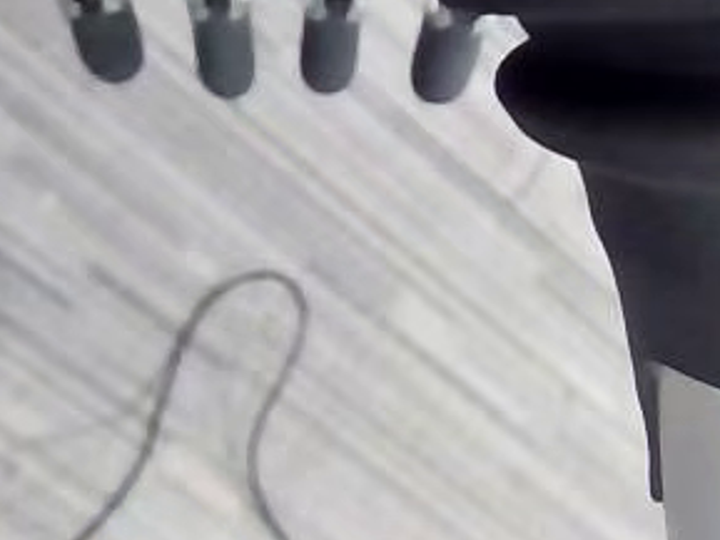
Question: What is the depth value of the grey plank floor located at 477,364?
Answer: Approx. 71.1 centimeters.

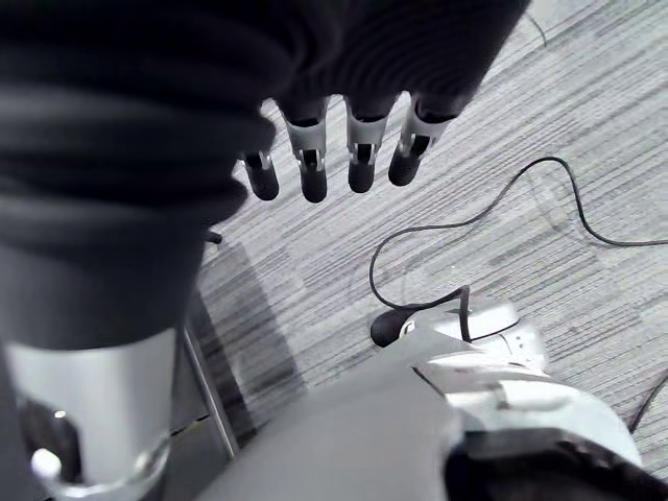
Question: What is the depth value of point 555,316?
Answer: Approx. 54.5 centimeters.

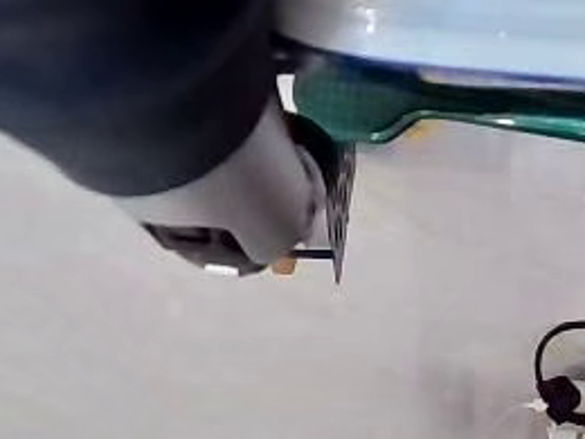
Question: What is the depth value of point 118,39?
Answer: Approx. 6.0 centimeters.

